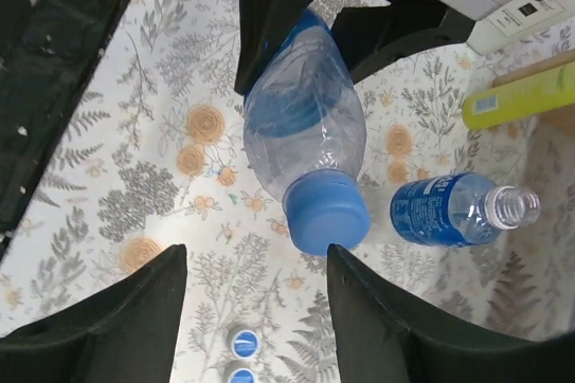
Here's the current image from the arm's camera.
The depth of the blue cap near x=326, y=212 relative to the label, from the camera's perspective: closer.
With the camera unmoved, the horizontal direction the label must move in to be centred is left.
The label is placed, relative to the blue cap near x=326, y=212, to the right in this shot.
